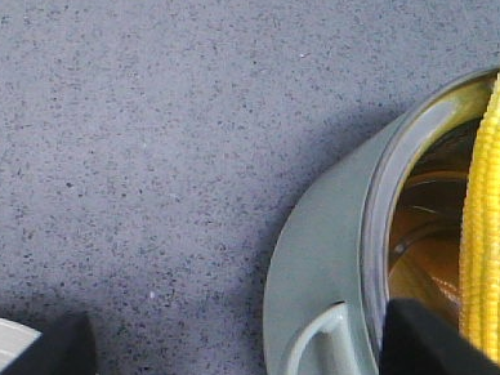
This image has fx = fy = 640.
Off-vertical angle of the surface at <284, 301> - 2 deg
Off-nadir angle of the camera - 29 deg
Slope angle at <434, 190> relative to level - 73 deg
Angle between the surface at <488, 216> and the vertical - 15 deg
